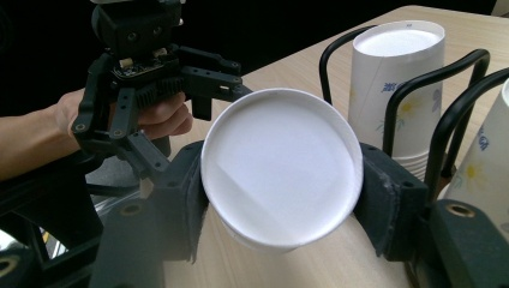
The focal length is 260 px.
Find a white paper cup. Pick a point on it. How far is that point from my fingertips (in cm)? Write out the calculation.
Where the fingertips would meet: pixel (274, 158), depth ≈ 11.2 cm
White paper cup: pixel (281, 154), depth ≈ 8.5 cm
Forward = object depth − fingertip depth = 8.5 − 11.2 = -2.7 cm
Right of the fingertips ≈ 0.0 cm
Down from the fingertips ≈ -0.3 cm
Total distance = √(forward² + right² + down²) = √((-2.7)² + 0.0² + (-0.3)²) = 2.7 cm
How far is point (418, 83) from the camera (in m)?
0.14
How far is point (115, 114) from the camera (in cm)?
16.1
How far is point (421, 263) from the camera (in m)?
0.07
